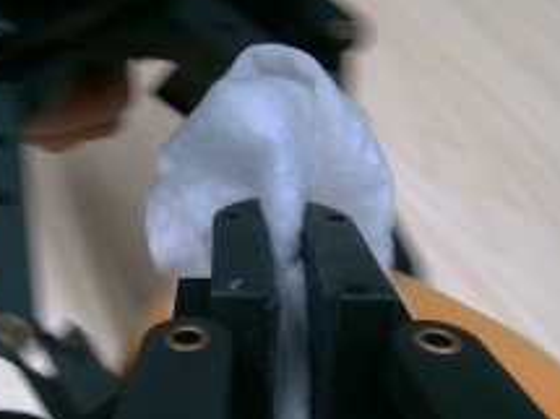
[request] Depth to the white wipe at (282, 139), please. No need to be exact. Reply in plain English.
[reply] The range from the camera to the white wipe at (282, 139) is 10 centimeters.
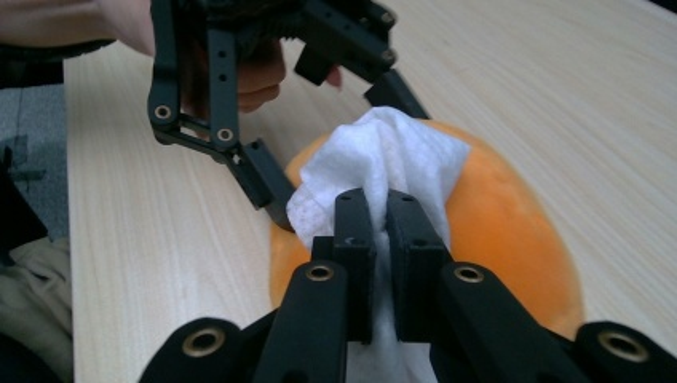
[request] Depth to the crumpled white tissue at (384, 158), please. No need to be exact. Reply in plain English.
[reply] The range from the camera to the crumpled white tissue at (384, 158) is 11 centimeters.
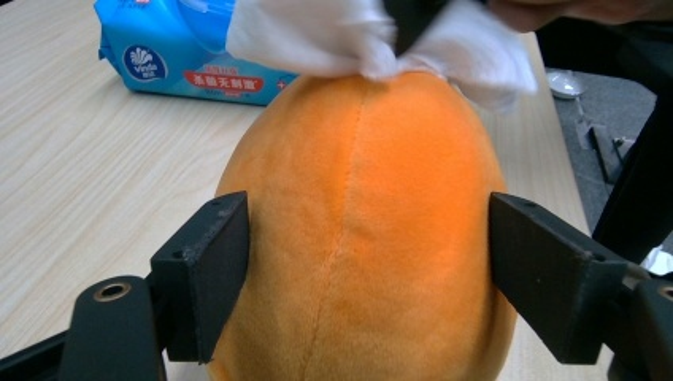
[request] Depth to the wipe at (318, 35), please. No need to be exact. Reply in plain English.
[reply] The range from the camera to the wipe at (318, 35) is 10 centimeters.
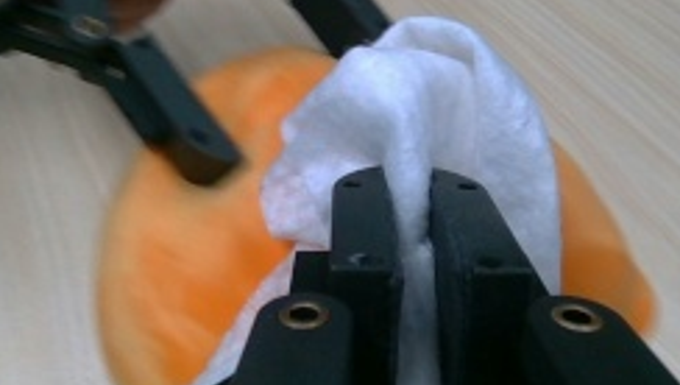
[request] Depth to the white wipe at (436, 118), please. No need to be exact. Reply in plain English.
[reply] The range from the camera to the white wipe at (436, 118) is 11 centimeters.
